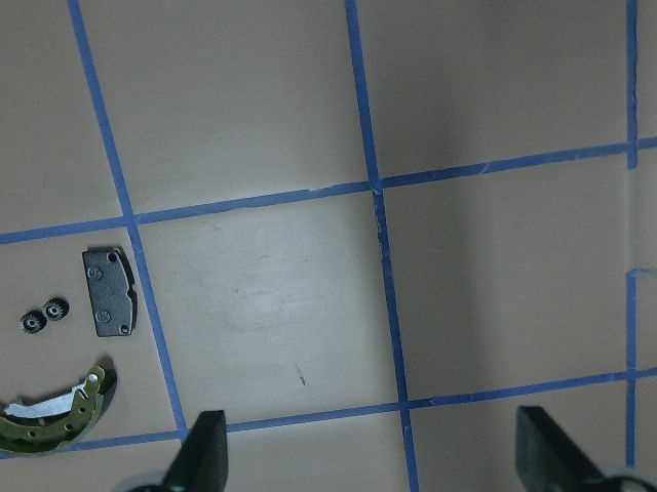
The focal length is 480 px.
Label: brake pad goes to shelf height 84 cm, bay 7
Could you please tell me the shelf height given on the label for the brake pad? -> The shelf height given for the brake pad is 84 cm.
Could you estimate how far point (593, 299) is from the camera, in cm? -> Roughly 48.4 centimeters from the viewpoint.
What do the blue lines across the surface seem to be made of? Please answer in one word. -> Tape
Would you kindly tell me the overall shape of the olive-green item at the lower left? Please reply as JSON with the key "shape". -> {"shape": "crescent"}
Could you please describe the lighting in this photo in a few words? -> Fairly dim, with soft shadows
